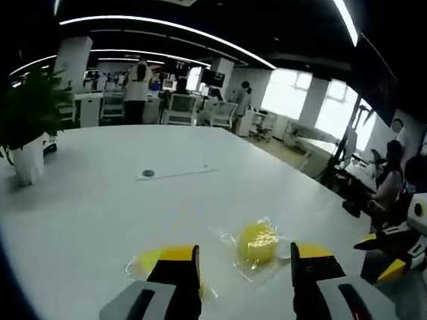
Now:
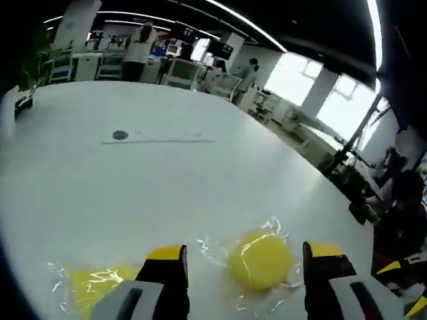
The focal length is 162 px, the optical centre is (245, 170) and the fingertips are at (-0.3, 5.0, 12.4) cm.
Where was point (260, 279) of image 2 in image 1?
[260, 255]
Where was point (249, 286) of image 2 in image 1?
[252, 261]
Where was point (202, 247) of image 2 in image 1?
[219, 236]
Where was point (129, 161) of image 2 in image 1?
[160, 191]
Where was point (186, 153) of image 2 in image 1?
[201, 181]
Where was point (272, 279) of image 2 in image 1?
[269, 254]
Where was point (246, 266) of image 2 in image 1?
[249, 247]
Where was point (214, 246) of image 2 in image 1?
[227, 235]
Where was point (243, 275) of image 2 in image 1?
[247, 250]
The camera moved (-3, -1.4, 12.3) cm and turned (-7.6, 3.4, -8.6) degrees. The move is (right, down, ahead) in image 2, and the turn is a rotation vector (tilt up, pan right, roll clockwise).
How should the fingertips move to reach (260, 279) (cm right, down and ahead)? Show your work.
Match in image 1: (260, 255)
Lens distortion: too large to triangulate
Estimated depth ≈ 15.1 cm
Right of the camera ≈ 1.7 cm
Down from the camera ≈ 12.1 cm
From the fingertips = (right, down, depth) − fingertips = (1.7, 12.1, 15.1) − (-0.3, 5.0, 12.4) = (2.0, 7.1, 2.7) cm
Between the fingers? no
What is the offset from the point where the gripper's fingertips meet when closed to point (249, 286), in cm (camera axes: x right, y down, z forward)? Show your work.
Match in image 1: (252, 261)
Lens distortion: too large to triangulate
Estimated depth ≈ 14.9 cm
Right of the camera ≈ 0.5 cm
Down from the camera ≈ 13.2 cm
From the fingertips = (right, down, depth) − fingertips = (0.5, 13.2, 14.9) − (-0.3, 5.0, 12.4) = (0.8, 8.2, 2.5) cm
Between the fingers? no
